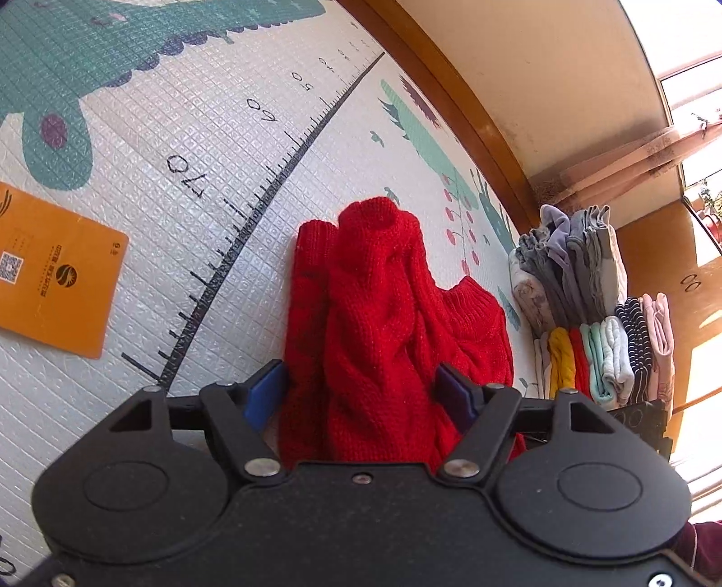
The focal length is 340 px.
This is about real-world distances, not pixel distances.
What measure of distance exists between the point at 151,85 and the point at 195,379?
0.177 metres

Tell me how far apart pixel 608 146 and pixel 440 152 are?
1255mm

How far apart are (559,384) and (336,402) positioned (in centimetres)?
54.6

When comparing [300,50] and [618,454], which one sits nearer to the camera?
[618,454]

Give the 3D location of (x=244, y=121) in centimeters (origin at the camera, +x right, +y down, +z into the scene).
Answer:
(-8.3, -12.0, 20.6)

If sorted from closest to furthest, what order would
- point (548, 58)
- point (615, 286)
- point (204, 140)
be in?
point (204, 140) < point (615, 286) < point (548, 58)

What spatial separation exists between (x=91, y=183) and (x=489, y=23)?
1.479 metres

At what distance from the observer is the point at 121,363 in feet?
0.337

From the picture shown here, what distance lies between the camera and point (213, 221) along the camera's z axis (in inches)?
6.34

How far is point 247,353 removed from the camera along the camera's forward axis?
0.151 m

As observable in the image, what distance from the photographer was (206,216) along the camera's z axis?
0.159 meters

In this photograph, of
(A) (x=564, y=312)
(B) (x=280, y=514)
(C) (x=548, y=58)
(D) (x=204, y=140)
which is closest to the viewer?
(B) (x=280, y=514)

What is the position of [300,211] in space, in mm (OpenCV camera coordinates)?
(-42, -53, 218)

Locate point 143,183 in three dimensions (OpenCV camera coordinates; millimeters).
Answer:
(-107, -53, 133)

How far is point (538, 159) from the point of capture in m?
1.356

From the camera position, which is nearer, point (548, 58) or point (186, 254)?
point (186, 254)

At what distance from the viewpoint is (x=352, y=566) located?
3.6 centimetres

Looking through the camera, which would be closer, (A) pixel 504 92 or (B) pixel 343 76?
(B) pixel 343 76

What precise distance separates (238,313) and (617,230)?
6.276ft

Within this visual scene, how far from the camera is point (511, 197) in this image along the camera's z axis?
1.345 metres

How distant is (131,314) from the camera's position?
0.370 feet

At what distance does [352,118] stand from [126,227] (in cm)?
29.1

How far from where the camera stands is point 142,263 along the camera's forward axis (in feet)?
0.405
